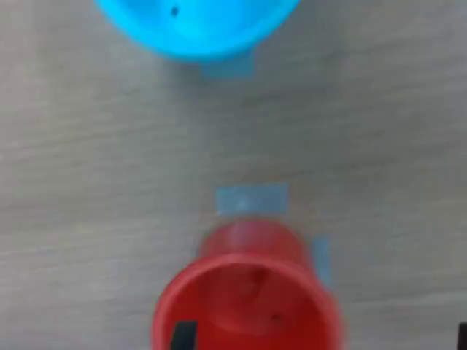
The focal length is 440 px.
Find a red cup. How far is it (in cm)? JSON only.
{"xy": [253, 294], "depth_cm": 29.2}
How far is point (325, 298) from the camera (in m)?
0.212
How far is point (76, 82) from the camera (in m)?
0.271
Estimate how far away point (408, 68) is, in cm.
25.1
